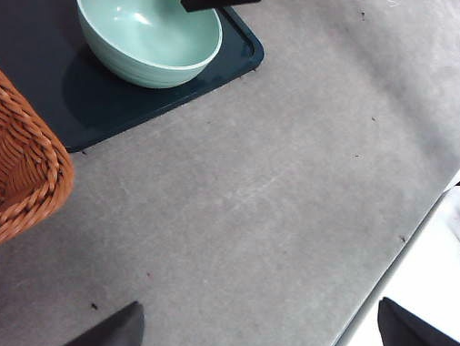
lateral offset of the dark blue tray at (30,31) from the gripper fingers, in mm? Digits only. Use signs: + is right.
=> -195
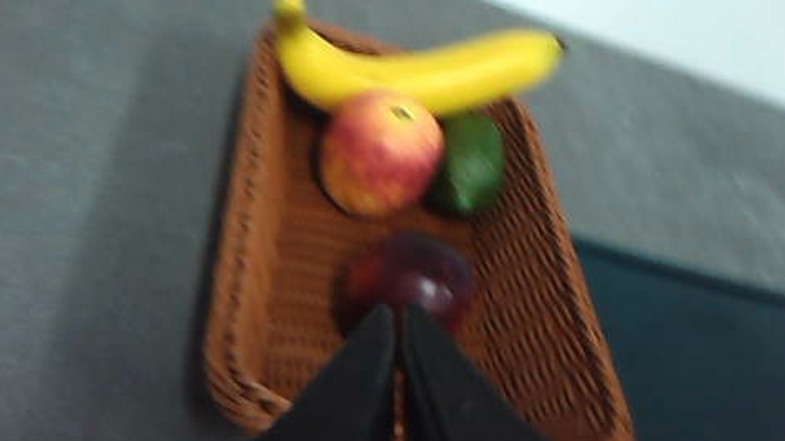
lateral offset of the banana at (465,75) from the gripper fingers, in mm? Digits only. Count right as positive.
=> +41
